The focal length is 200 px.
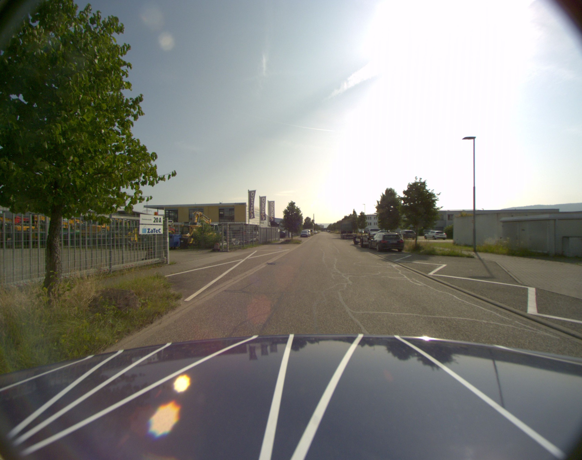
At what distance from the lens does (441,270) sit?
29.9 feet

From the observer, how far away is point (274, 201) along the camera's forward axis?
2950 cm

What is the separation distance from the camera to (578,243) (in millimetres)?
10456

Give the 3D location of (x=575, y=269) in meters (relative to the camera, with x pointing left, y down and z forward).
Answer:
(-11.62, 1.54, 8.39)

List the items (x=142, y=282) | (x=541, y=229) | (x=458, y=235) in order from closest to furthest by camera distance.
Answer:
(x=142, y=282)
(x=541, y=229)
(x=458, y=235)

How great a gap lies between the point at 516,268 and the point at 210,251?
17094 mm

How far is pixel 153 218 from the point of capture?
9.10 meters

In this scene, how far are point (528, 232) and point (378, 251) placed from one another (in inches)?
328

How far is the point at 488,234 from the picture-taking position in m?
18.4

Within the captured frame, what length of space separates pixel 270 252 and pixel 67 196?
1403 centimetres

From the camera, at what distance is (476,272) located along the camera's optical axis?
8.46 metres

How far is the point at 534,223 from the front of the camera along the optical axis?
11.6 meters

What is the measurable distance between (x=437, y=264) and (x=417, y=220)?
5285mm

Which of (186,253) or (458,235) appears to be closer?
(186,253)

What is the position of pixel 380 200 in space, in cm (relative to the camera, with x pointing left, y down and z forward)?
(-985, -353, 2288)

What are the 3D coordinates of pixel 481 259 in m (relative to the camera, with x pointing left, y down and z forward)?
(-10.96, 1.56, 11.86)

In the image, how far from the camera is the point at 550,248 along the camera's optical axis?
35.8ft

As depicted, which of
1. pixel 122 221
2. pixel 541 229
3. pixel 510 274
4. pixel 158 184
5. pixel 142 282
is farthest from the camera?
pixel 541 229

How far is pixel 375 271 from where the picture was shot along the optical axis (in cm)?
889

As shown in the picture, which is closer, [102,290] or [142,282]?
[102,290]

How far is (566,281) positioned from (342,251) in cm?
1242

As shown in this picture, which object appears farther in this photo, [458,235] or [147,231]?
[458,235]

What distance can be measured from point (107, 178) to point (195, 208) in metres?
48.4
